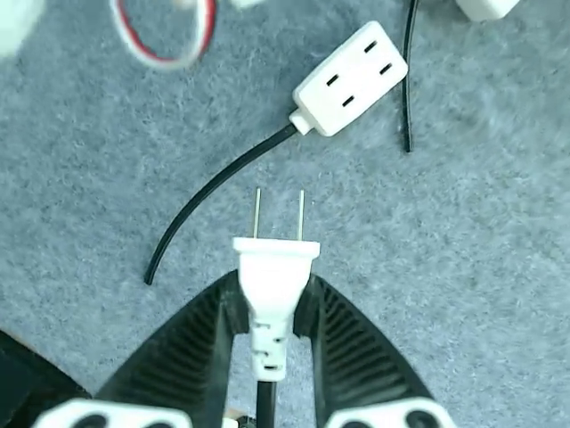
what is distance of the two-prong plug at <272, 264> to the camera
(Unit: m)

0.120 meters.

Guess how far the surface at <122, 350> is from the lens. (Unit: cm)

24.5 centimeters.

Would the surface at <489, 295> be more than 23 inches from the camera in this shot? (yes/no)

No.

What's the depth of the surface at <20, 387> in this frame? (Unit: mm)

234 millimeters.

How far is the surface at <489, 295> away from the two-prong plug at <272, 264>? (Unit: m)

0.176 meters.

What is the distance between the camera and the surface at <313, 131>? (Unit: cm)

20.9 centimeters.

